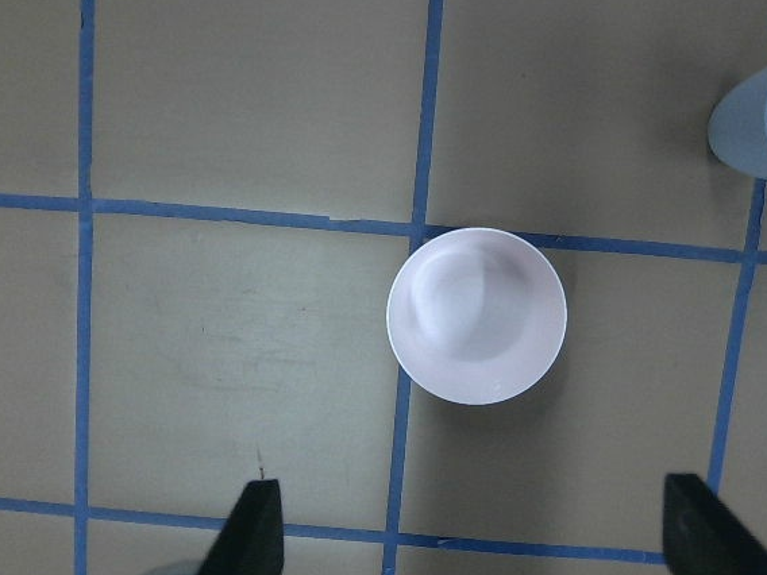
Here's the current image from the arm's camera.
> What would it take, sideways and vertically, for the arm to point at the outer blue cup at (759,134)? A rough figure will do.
To aim the arm at the outer blue cup at (759,134), jog it 18 cm to the right and 11 cm up.
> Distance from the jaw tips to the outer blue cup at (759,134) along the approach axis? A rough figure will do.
The forward distance from the fingertips along the tool axis to the outer blue cup at (759,134) is 20 cm.
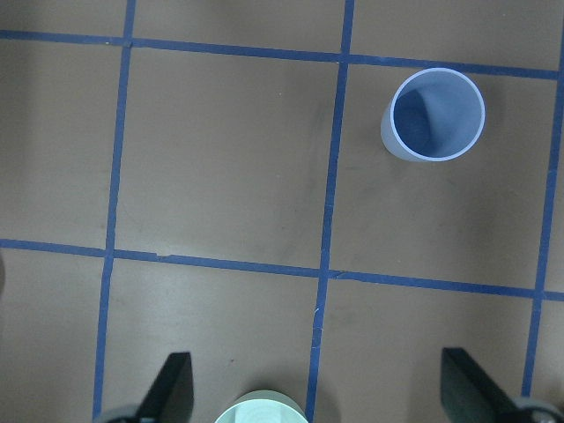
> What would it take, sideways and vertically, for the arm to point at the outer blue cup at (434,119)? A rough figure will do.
To aim the arm at the outer blue cup at (434,119), jog it 15 cm to the right and 13 cm up.
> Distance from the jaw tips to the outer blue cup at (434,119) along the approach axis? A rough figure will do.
The forward distance from the fingertips along the tool axis to the outer blue cup at (434,119) is 28 cm.
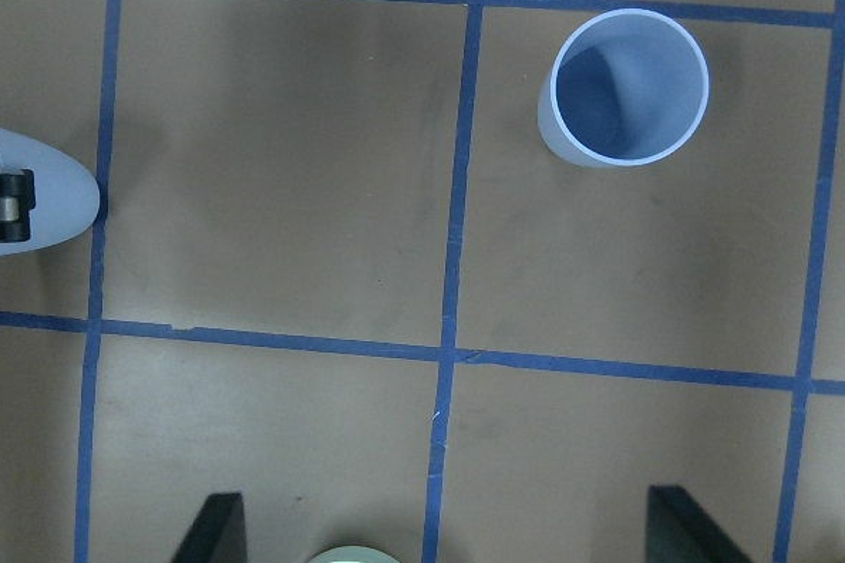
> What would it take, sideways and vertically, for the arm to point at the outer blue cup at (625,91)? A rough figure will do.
To aim the arm at the outer blue cup at (625,91), jog it 13 cm to the right and 14 cm up.
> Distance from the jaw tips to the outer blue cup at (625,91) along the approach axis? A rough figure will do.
The forward distance from the fingertips along the tool axis to the outer blue cup at (625,91) is 27 cm.
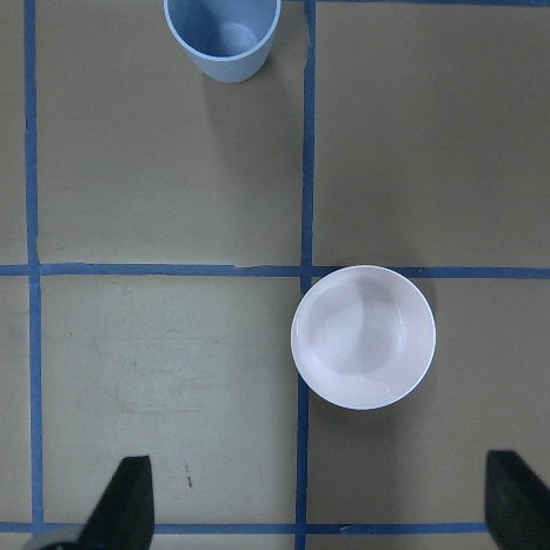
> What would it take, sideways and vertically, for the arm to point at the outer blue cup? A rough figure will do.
To aim the arm at the outer blue cup, jog it 5 cm to the left and 23 cm up.
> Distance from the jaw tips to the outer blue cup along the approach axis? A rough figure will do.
The forward distance from the fingertips along the tool axis to the outer blue cup is 33 cm.
